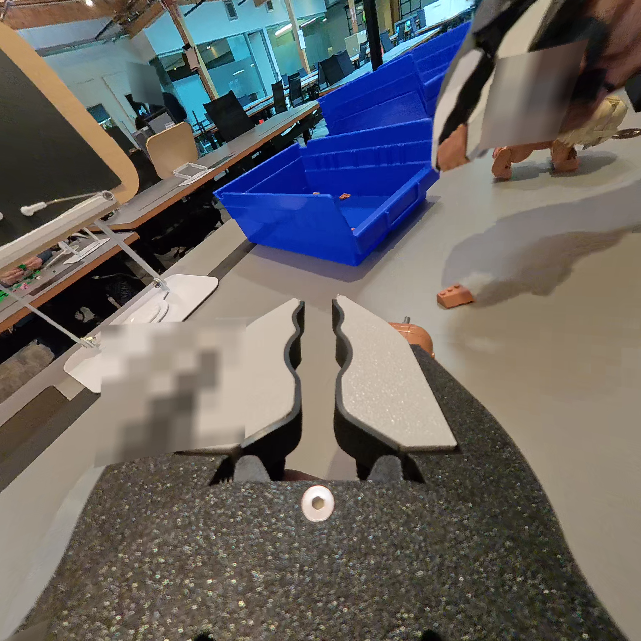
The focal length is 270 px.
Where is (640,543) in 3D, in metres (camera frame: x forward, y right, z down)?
(0.126, 0.150, 0.104)

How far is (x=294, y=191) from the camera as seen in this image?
1.826 ft

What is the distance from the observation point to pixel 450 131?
20.9cm

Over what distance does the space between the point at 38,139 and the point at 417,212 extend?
516 mm

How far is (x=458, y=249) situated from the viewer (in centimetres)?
31.2

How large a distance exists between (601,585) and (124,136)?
208.62 inches

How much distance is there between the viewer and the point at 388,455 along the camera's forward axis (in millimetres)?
64

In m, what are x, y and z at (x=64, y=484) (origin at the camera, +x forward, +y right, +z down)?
(0.255, -0.243, 0.156)

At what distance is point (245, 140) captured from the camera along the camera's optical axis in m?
2.301

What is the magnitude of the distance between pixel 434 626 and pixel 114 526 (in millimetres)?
56

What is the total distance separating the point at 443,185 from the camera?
0.433 metres

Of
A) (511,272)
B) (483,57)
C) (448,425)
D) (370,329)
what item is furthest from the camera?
(511,272)

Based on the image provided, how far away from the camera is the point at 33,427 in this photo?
1.087ft

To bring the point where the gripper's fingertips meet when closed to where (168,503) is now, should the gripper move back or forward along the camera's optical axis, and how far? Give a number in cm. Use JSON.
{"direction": "back", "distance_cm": 9.1}

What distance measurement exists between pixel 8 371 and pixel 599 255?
148.53 inches

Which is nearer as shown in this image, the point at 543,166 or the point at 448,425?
the point at 448,425

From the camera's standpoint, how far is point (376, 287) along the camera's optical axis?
0.312 meters

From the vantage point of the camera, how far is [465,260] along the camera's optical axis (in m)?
0.297

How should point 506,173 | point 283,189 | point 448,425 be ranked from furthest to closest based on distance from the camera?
point 283,189 → point 506,173 → point 448,425

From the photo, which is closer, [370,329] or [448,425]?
[448,425]

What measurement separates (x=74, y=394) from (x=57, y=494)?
146 millimetres

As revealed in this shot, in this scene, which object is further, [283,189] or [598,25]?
[283,189]

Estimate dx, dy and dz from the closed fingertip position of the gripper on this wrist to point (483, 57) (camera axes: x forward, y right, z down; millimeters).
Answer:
(51, 119, -181)

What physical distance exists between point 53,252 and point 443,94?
2204 millimetres

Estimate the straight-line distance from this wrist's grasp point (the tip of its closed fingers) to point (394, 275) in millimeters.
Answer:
198

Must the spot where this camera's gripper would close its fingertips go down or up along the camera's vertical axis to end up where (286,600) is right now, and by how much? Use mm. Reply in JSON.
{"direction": "down", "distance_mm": 50}

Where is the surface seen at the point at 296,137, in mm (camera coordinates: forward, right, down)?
(2464, -222, -1681)
